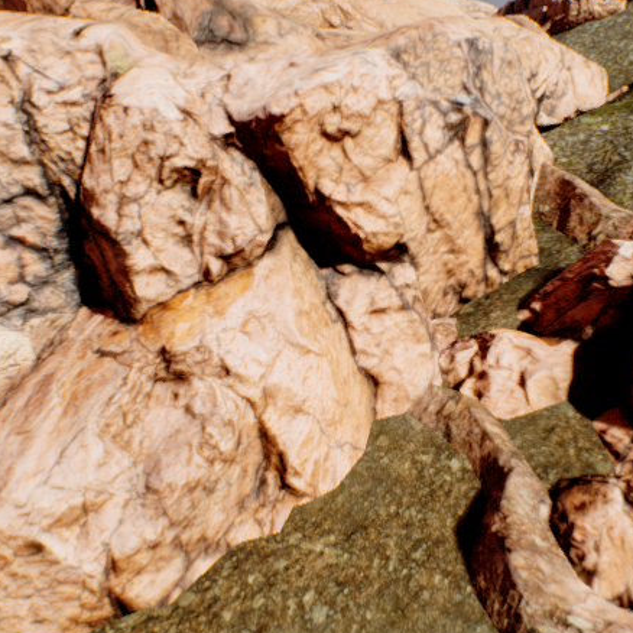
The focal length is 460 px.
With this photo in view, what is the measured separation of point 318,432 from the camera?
65.6 feet

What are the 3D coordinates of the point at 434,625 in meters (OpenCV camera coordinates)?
(3.74, 9.52, 14.85)

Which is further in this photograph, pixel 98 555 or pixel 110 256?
pixel 110 256

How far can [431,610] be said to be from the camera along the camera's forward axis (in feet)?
49.9

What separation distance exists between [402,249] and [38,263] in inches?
734

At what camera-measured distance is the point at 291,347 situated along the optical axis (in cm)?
2038

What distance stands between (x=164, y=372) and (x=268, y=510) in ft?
22.6

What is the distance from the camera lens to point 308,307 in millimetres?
22104

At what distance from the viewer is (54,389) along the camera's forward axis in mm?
20486

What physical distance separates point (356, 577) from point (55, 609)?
381 inches

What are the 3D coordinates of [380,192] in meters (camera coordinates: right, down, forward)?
(3.14, -5.98, 21.56)

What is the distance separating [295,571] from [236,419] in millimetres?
5672

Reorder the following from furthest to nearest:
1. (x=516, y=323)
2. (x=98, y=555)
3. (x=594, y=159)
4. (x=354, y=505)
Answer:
(x=594, y=159), (x=516, y=323), (x=354, y=505), (x=98, y=555)

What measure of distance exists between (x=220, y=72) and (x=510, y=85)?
16.7 metres

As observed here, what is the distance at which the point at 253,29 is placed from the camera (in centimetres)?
2744

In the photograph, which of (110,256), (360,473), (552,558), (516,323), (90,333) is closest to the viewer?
(552,558)

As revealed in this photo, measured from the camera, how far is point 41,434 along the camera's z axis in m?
18.8

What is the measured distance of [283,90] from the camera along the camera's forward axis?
65.3 ft

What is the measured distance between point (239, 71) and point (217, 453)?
1964cm

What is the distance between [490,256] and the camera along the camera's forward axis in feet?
89.6

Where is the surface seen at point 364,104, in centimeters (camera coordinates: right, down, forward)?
(232, -999, 2089)

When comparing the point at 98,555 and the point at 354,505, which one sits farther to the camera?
the point at 354,505

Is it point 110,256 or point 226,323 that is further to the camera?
point 110,256
